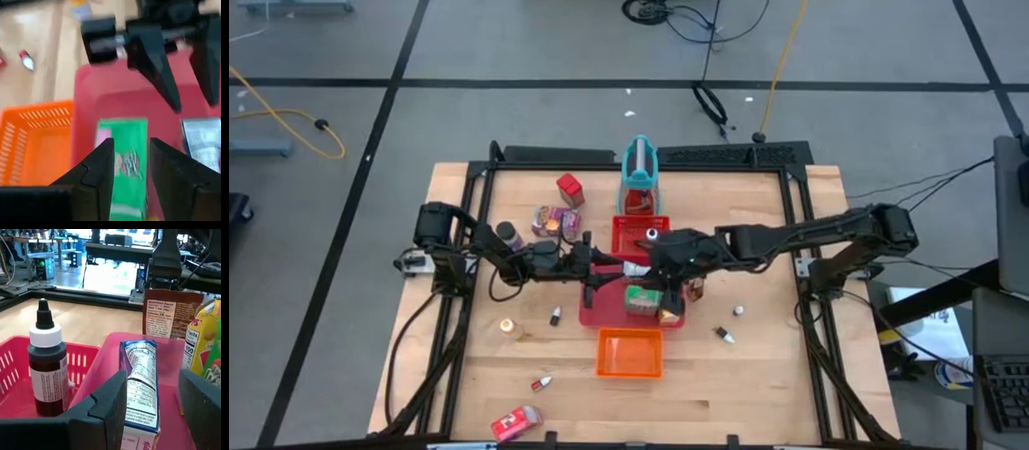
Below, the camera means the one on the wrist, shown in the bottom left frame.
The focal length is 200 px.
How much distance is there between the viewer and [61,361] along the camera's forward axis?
0.641ft

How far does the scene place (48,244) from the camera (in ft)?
15.60

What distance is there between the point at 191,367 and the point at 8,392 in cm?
20.9

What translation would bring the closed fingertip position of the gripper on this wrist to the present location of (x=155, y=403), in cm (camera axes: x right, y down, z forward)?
(0.8, 2.4, 2.6)

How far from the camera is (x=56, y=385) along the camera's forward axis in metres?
0.20

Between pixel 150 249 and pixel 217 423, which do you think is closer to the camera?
pixel 217 423

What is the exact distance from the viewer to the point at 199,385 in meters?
0.08

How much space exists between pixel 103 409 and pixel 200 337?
0.15 m

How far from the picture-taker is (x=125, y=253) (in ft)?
3.12

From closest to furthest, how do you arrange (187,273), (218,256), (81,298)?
1. (218,256)
2. (81,298)
3. (187,273)

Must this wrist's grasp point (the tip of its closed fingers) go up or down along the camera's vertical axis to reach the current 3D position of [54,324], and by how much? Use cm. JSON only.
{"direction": "up", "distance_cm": 3.4}

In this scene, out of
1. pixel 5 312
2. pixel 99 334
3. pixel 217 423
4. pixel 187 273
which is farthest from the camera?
pixel 187 273

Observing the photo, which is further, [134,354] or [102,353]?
[102,353]

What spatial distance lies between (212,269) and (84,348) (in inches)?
30.60

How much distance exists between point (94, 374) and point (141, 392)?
6.8 cm

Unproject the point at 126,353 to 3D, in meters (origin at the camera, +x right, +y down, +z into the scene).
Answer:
(0.016, 0.014, 0.190)

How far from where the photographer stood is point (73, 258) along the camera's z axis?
521.2 cm

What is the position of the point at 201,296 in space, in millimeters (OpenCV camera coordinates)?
(122, -58, 254)

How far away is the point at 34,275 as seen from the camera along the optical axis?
4.24 metres

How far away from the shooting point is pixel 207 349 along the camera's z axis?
180 millimetres

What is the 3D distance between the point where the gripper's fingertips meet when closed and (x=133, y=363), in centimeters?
6.0

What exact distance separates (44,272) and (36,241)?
583 millimetres

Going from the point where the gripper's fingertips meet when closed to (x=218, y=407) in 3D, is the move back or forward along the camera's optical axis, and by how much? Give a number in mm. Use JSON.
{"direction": "back", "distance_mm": 46}

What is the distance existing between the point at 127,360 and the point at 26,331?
290 mm

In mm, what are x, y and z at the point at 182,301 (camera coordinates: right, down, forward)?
(99, -53, 264)

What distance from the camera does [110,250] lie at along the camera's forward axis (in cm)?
97.8

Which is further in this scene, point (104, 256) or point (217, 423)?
point (104, 256)
